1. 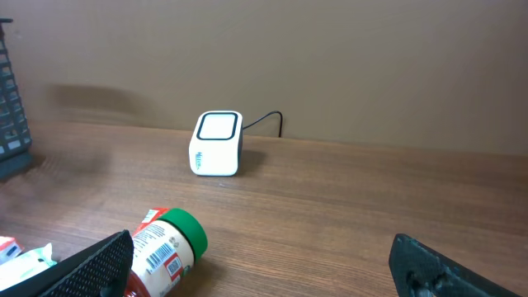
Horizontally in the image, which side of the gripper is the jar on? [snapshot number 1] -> left
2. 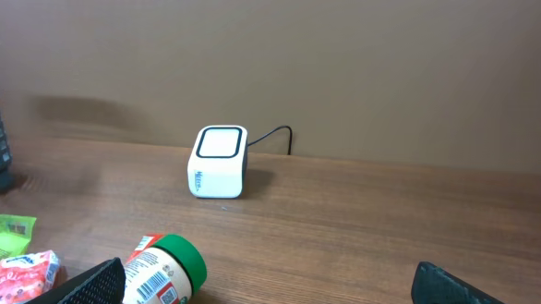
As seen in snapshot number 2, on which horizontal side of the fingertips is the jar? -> left
